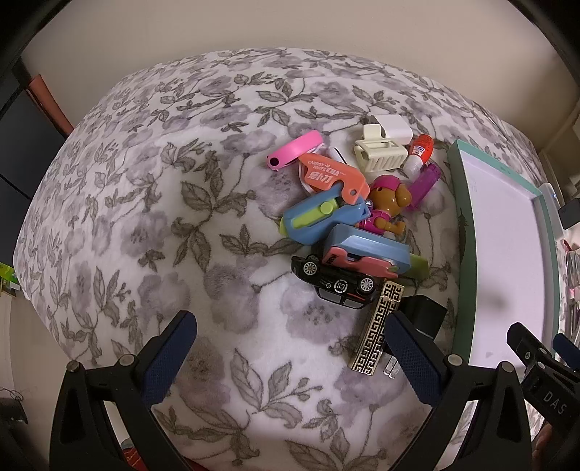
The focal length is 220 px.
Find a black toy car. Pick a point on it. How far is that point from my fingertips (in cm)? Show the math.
Where the fingertips would meet: pixel (288, 307), depth ≈ 13.1 cm
Black toy car: pixel (353, 290), depth ≈ 15.8 cm
Ahead = object depth - fingertip depth = 15.8 - 13.1 = 2.7 cm
Right of the fingertips ≈ 4.8 cm
Down from the fingertips ≈ -0.4 cm
Distance = √(ahead² + right² + down²) = √(2.7² + 4.8² + (-0.4)²) = 5.5 cm
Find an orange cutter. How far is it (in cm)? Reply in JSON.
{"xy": [323, 170], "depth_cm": 17.9}
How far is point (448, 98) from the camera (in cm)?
28.2
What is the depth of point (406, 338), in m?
0.084
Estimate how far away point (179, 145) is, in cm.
25.3
